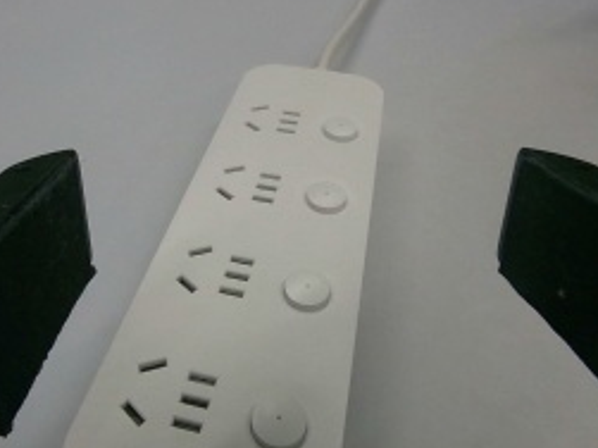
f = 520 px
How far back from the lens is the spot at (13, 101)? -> 10.9 inches
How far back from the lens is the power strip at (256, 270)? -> 6.6 inches
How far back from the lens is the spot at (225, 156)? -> 8.1 inches
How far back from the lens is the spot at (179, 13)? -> 14.1 inches
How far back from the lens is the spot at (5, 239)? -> 2.8 inches
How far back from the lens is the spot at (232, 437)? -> 5.2 inches
